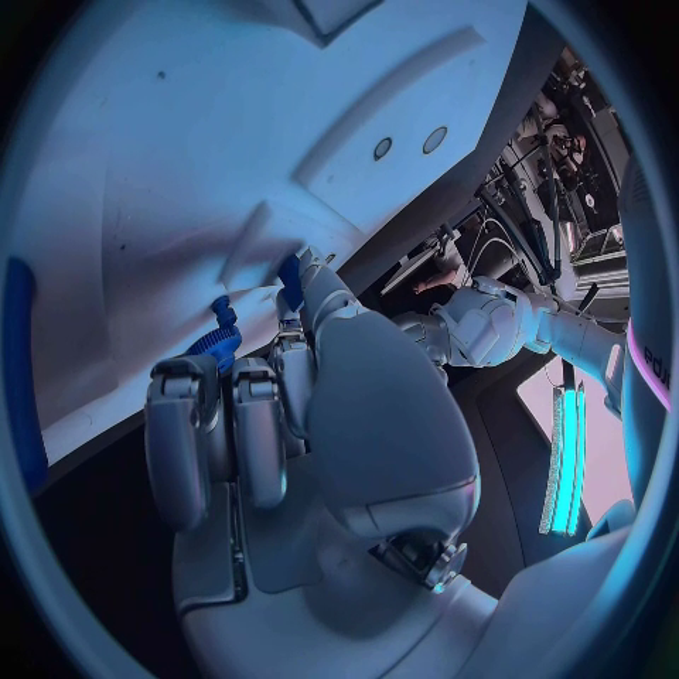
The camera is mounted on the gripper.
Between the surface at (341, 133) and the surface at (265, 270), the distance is eight centimetres.
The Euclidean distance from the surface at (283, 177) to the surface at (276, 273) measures six centimetres.
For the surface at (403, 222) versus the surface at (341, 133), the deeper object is the surface at (403, 222).
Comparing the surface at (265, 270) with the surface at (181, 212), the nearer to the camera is the surface at (181, 212).
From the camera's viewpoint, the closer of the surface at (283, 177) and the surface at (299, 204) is the surface at (283, 177).
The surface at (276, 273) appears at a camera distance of thirteen centimetres.
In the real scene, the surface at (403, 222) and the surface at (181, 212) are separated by twenty-nine centimetres, point to point.
